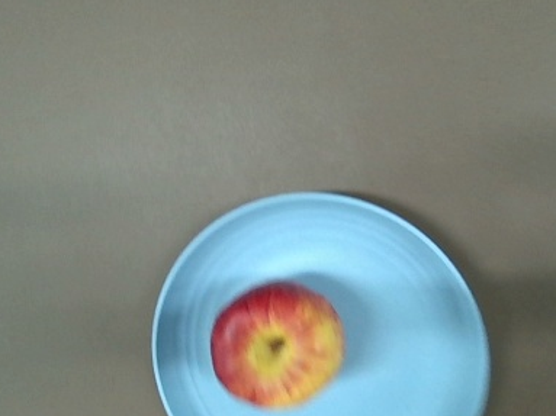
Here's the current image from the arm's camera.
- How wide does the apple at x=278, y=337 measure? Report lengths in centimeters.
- Around 7.0 cm
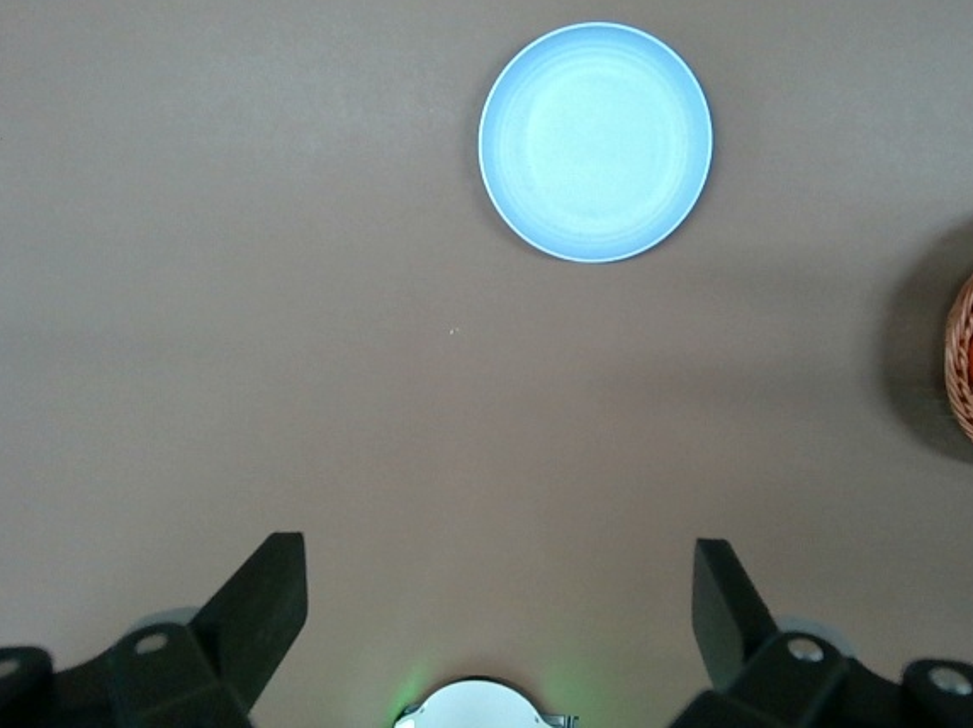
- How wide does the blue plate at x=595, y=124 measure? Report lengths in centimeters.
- Around 19.8 cm
